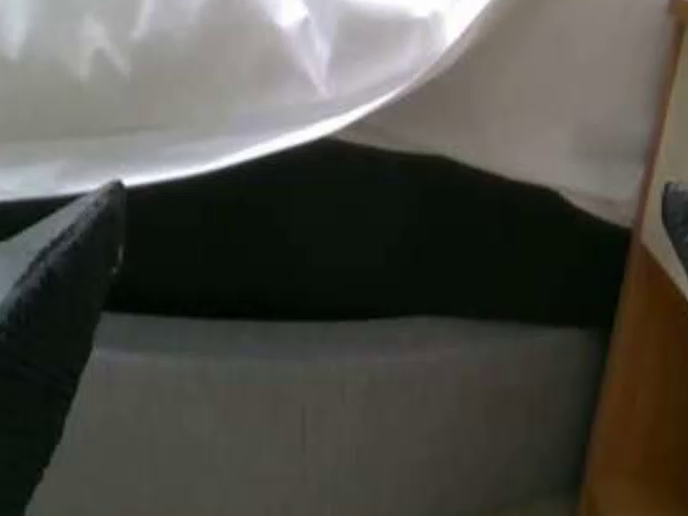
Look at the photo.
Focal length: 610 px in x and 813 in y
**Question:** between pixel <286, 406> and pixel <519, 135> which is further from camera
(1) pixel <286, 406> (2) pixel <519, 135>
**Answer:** 1

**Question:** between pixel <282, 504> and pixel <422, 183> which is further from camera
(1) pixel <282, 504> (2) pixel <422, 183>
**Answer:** 1

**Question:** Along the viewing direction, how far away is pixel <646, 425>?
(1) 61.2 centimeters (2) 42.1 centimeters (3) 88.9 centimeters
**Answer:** 1

